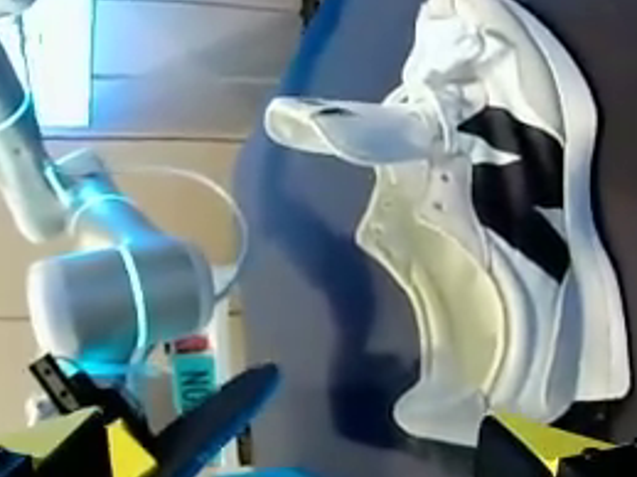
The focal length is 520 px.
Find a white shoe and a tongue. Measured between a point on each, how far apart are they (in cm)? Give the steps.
White shoe: at (478, 148), depth ≈ 25.5 cm
Tongue: at (367, 136), depth ≈ 23.7 cm
Gap across the image ≈ 6.1 cm
Depth gap = 25.5 - 23.7 = 1.8 cm
Straight-line distance = √(gap across the image² + depth gap²) = √(6.1² + 1.8²) = 6.4 cm
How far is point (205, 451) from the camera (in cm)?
18.8
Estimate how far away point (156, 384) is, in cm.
184.0
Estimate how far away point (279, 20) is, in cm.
265.5
